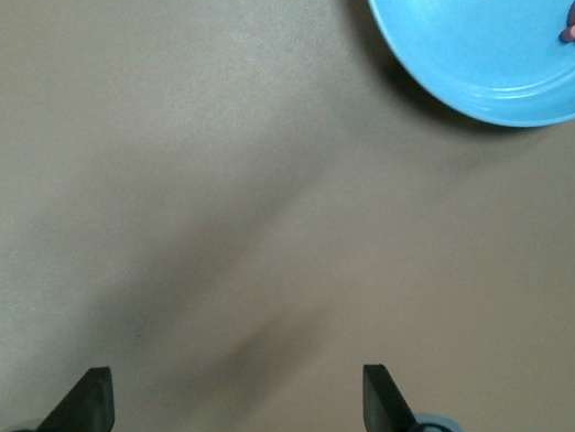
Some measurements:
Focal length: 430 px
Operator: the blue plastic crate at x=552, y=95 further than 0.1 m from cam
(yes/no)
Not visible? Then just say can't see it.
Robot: can't see it
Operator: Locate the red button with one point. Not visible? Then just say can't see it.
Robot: can't see it
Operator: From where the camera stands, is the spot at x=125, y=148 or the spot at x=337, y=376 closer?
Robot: The spot at x=125, y=148.
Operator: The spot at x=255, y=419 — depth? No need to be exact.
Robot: 0.28 m.
